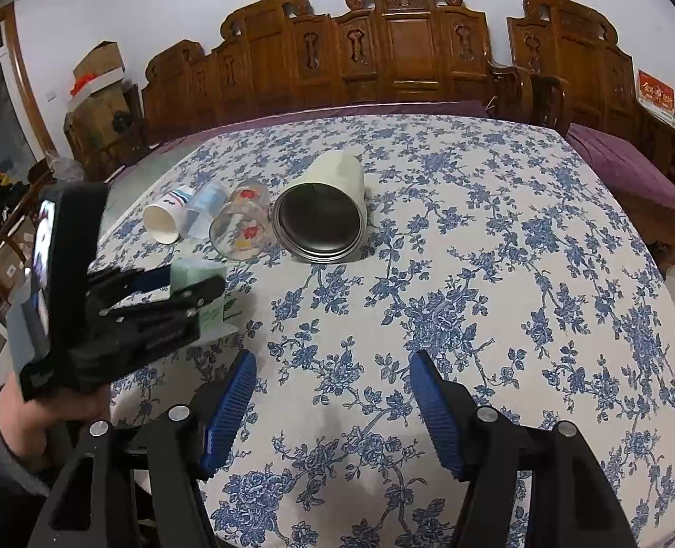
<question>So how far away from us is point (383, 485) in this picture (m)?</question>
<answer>0.150 m</answer>
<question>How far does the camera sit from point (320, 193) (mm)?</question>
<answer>282 mm</answer>
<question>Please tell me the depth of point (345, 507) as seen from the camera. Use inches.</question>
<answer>5.6 in</answer>
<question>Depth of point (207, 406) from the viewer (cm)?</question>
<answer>8.1 cm</answer>
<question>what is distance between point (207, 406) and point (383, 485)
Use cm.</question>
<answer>13.5 cm</answer>
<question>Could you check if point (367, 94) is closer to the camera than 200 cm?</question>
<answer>yes</answer>
